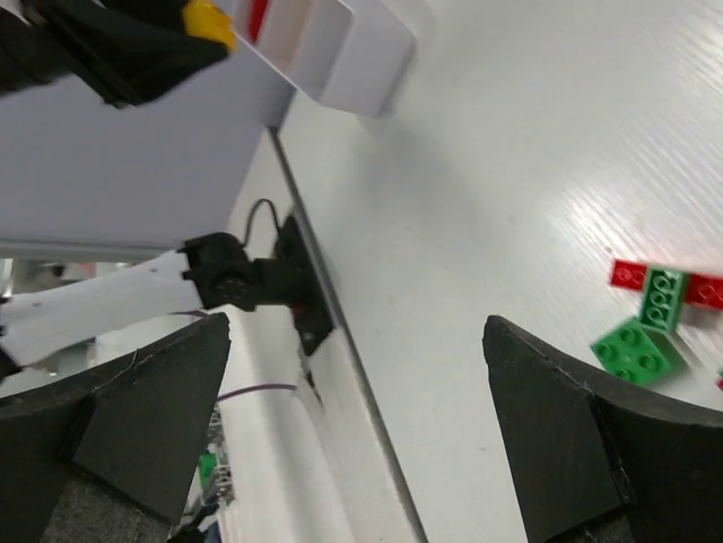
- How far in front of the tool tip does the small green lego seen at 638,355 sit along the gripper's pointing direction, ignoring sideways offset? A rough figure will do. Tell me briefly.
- About 36 mm along the axis.
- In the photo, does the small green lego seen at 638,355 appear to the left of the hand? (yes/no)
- No
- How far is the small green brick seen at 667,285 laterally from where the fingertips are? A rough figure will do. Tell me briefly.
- Just about 156 mm to the right.
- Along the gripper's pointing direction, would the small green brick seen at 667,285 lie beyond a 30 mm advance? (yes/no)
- Yes
